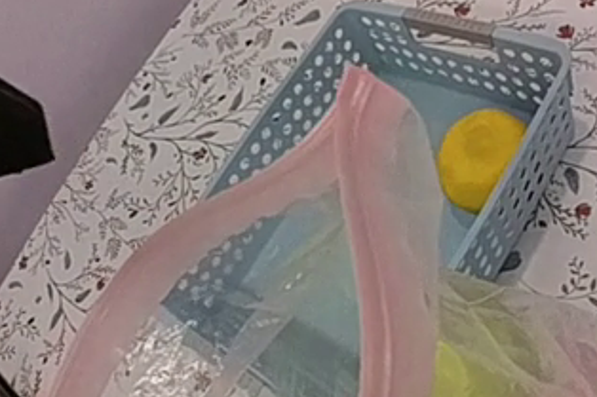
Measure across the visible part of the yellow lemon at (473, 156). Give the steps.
Actual span ≈ 6.9 cm
Edge pixels: (450, 200), (498, 111)
Span in the image = √((498 - 450)² + (200 - 111)²) = 101 px
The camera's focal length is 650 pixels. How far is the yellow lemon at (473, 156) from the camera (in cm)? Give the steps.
Depth = focal length × actual span / span in the image = 650 × 6.9 / 101 = 44.4 cm
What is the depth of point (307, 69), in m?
0.515
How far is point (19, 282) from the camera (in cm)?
69.0
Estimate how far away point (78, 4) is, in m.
0.749
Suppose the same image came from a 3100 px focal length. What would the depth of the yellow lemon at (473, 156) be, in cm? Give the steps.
Depth = focal length × actual span / span in the image = 3100 × 6.9 / 101 = 211.8 cm
